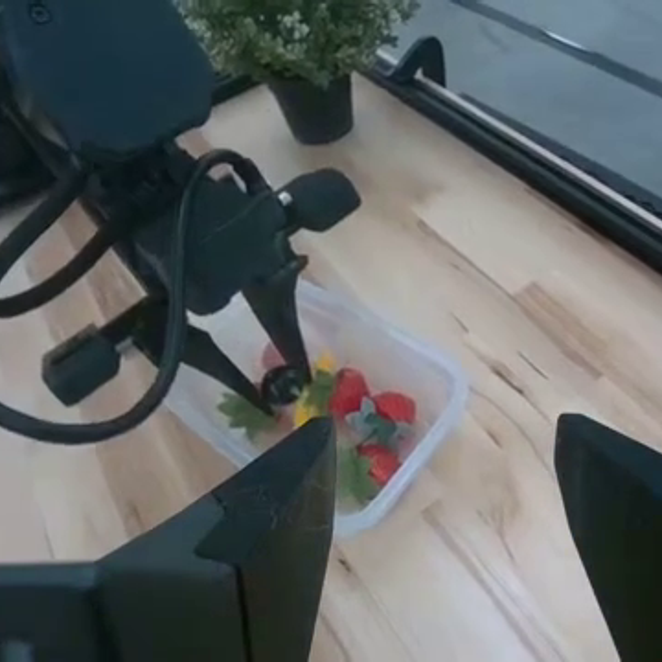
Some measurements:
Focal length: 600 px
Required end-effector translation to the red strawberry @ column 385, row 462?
Left 1.4 cm; down 13.7 cm; forward 20.6 cm
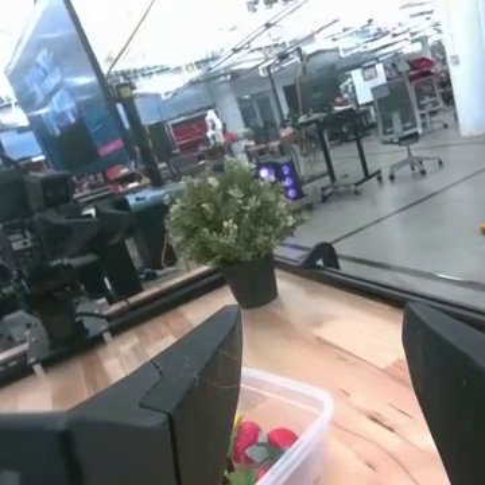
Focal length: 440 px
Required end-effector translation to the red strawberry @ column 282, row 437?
Left 1.1 cm; down 19.8 cm; forward 16.4 cm
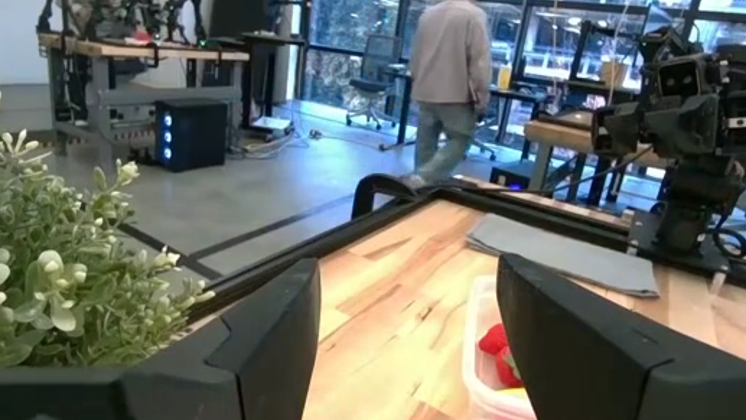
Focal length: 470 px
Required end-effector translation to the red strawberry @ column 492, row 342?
Right 9.9 cm; down 19.9 cm; forward 23.6 cm
